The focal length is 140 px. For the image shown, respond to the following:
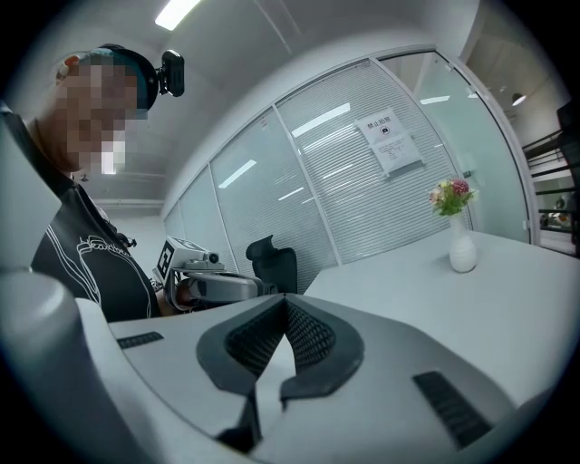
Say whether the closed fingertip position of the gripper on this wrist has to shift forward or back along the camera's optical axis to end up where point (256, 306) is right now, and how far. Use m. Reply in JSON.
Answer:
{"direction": "back", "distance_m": 0.018}

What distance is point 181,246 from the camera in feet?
0.583

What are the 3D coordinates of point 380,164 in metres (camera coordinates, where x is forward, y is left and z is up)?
(0.831, -0.657, 0.471)

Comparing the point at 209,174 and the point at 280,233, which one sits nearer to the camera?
the point at 280,233

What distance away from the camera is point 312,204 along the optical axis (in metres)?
1.083

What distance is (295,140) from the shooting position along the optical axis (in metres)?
1.088

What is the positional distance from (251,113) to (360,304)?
6.402 feet

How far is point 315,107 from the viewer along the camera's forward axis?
973 millimetres

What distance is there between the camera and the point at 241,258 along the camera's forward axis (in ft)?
4.849

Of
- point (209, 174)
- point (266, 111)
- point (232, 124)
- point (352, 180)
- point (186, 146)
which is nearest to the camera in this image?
point (352, 180)

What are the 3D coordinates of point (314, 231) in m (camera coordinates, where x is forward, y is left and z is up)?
(1.092, -0.206, -0.016)

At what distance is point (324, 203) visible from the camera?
1040mm

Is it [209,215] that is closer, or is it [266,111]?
[266,111]

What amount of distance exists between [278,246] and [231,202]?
75.4 centimetres

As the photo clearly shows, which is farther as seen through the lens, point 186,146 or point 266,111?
point 186,146

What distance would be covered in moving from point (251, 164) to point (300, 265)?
1.115 metres

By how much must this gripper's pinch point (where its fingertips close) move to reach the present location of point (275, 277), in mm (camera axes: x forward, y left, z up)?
(997, 105, -350)

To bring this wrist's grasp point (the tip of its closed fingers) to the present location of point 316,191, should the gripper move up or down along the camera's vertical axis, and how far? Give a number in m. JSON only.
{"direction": "up", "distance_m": 0.355}

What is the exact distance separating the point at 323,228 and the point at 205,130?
226.4 cm

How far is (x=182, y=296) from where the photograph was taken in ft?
0.548

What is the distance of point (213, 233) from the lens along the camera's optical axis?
1.665m

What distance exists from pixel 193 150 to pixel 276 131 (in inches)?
64.45

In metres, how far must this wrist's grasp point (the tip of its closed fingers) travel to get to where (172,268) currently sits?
0.168

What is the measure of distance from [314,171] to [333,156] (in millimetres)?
193

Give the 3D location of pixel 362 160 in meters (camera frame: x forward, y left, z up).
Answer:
(0.880, -0.544, 0.508)

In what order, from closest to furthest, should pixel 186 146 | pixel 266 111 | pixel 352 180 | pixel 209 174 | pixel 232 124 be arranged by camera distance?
1. pixel 352 180
2. pixel 266 111
3. pixel 232 124
4. pixel 209 174
5. pixel 186 146

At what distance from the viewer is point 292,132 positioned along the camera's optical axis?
1094 mm
